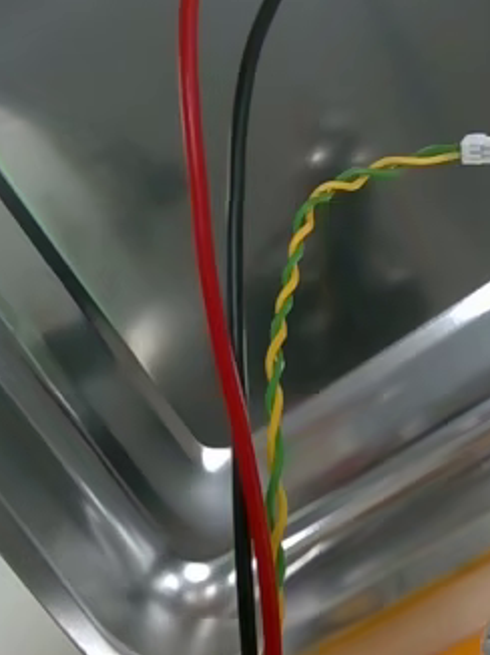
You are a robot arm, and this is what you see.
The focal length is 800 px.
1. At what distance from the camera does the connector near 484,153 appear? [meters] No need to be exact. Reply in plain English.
That's 0.21 metres.
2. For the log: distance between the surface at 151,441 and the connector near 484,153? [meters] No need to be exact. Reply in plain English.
approx 0.13 metres
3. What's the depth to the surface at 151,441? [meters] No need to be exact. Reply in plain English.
Its depth is about 0.24 metres.
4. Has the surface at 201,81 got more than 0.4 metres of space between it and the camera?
No
